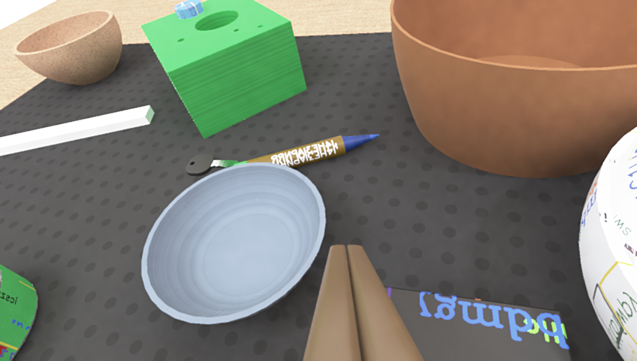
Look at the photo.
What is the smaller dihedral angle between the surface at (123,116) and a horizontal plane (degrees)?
1
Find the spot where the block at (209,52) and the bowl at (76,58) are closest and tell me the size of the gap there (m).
0.083
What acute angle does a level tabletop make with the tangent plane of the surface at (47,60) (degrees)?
83
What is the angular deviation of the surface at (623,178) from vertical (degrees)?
17
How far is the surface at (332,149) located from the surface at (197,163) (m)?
0.113
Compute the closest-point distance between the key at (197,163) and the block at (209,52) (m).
0.025
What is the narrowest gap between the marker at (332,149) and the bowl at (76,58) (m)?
0.275
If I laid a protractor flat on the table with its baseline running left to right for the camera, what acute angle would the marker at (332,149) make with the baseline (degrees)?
11
